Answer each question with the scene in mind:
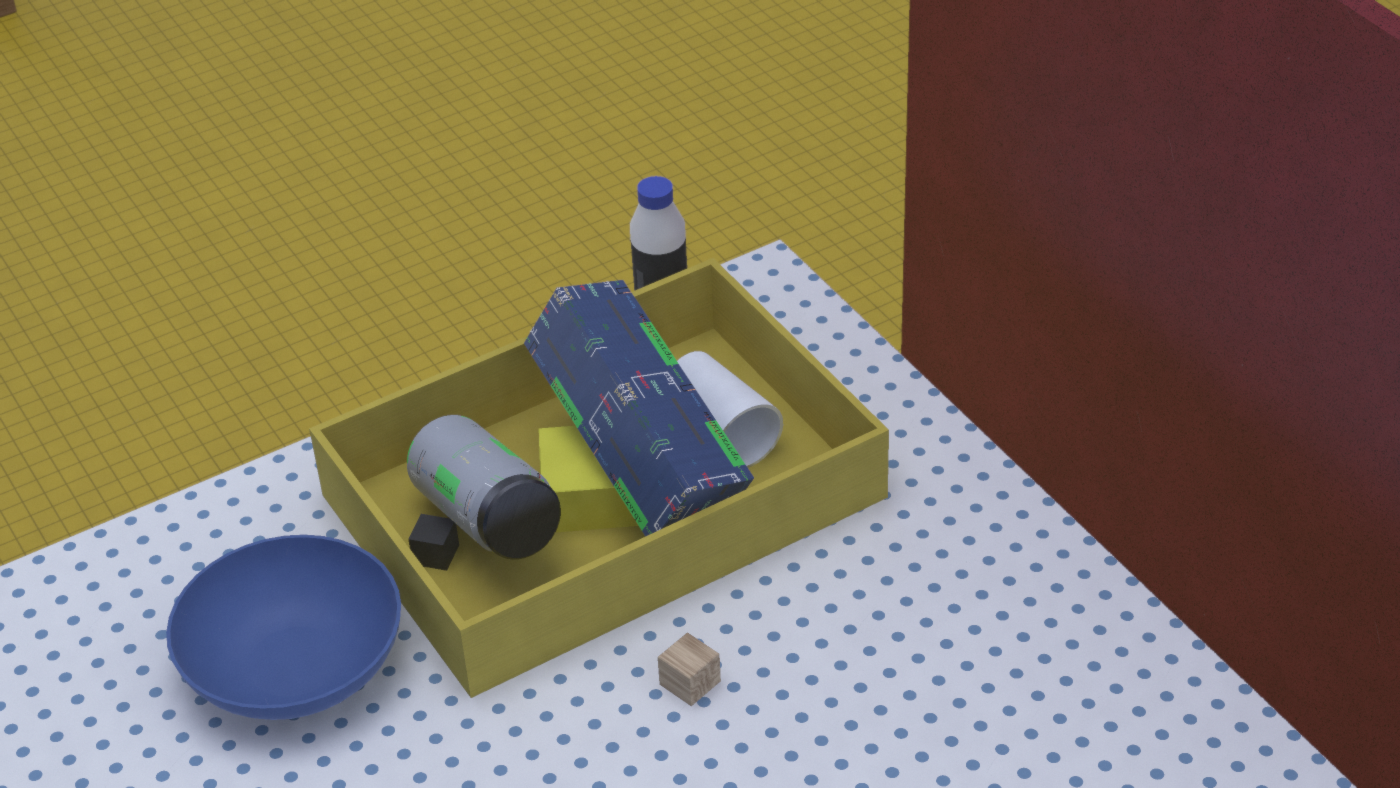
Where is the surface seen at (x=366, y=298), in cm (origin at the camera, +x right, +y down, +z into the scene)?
(-44.0, -12.6, 318.4)

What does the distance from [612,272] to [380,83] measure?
577 millimetres

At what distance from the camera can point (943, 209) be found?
7.267 feet

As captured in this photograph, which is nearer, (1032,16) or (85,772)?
(85,772)

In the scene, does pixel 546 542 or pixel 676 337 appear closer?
pixel 546 542

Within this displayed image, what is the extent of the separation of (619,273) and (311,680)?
144.8cm

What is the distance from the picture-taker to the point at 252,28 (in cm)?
367.2

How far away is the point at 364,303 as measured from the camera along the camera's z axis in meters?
3.18

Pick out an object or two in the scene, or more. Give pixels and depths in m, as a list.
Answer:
- cube (434,541): 1.881 m

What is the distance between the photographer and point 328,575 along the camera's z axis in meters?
1.87

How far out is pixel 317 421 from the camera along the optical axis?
3009 mm

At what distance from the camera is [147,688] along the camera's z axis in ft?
5.98

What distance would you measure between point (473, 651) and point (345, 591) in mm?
144

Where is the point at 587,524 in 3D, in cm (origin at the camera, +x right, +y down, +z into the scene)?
(-9.0, 10.4, 191.9)

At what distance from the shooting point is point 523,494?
181.5cm

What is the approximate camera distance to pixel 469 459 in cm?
185.2

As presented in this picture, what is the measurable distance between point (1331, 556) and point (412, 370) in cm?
147.4

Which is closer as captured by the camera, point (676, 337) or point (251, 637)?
point (251, 637)
